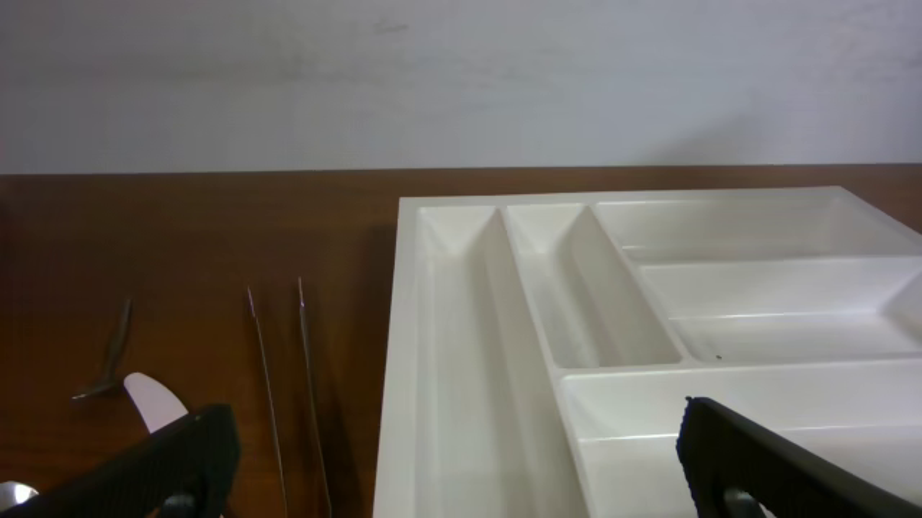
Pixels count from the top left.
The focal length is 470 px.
forward gap from the jaw tips along the gripper's pointing direction to the thin metal utensil at (107, 382) ... 172 millimeters.
forward gap from the jaw tips along the gripper's pointing direction to the white tray at (594, 304) ... 248 millimeters.
forward gap from the jaw tips along the gripper's pointing direction to the thin steel utensil handle at (303, 310) ... 248 millimeters.
the thin metal utensil at (107, 382) sideways correction ... Left by 239 millimeters.
the thin steel utensil handle at (303, 310) horizontal side vs hand ... Left.
